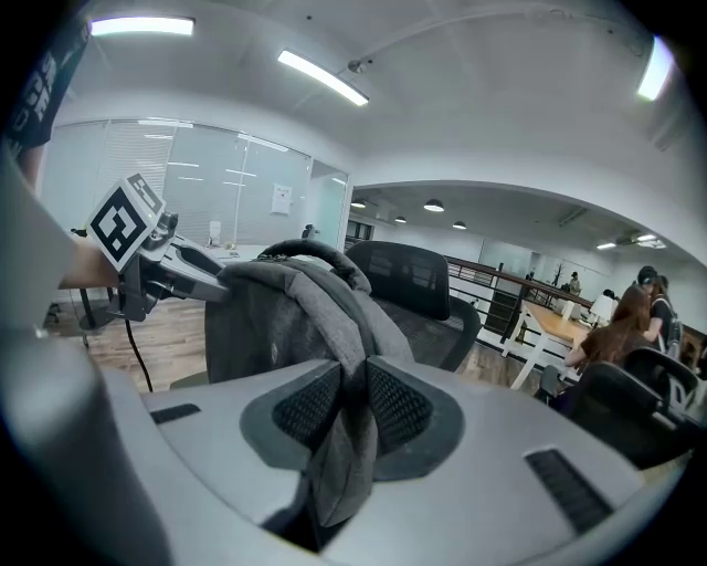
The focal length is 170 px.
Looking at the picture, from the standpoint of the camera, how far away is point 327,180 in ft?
10.096

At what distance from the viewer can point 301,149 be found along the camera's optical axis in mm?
2272

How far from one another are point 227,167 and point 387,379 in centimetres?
291.1

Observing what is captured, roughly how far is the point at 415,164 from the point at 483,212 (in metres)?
2.650

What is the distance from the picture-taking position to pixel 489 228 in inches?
139.37

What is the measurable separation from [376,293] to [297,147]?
2.968 m

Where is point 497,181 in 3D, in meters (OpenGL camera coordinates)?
(1.792, 1.239, -1.564)

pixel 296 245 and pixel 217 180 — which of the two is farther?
pixel 217 180

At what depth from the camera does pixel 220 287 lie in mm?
153

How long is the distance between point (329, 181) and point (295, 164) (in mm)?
904

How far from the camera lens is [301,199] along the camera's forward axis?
2.645m

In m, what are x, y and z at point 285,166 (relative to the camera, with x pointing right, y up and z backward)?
(-1.140, 1.800, -2.246)

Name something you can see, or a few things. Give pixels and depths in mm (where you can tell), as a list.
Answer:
- chair [425,293]: 402 mm
- bag [276,326]

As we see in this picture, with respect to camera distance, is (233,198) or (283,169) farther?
(283,169)

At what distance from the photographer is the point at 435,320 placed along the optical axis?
0.408 metres

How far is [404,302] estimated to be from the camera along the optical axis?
44.6 cm

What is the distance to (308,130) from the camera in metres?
2.205

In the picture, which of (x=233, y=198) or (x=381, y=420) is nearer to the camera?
(x=381, y=420)
